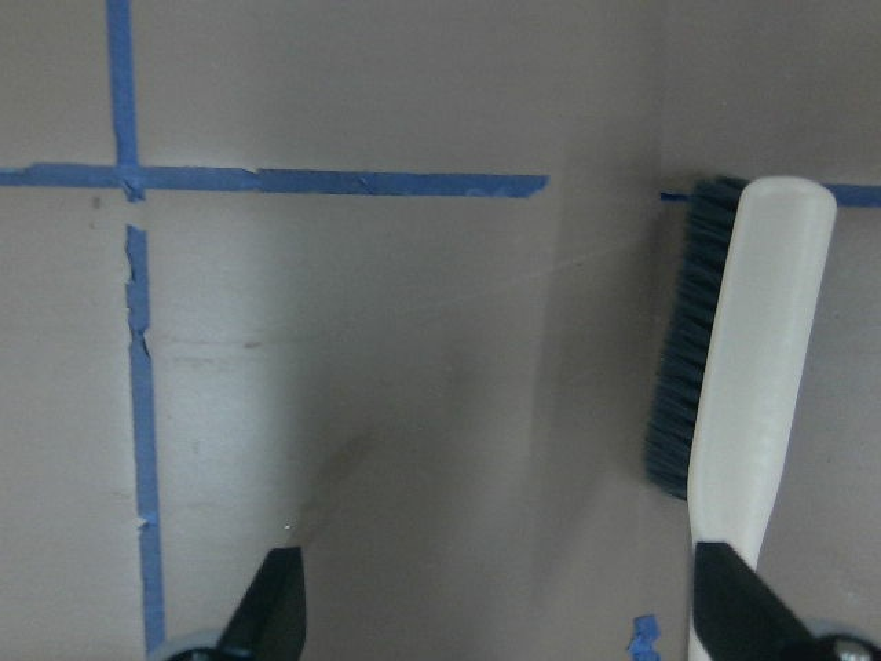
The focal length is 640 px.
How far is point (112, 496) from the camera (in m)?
0.300
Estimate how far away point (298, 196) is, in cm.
28.6
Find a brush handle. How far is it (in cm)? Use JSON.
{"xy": [778, 248], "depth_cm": 22.7}
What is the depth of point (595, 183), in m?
0.292
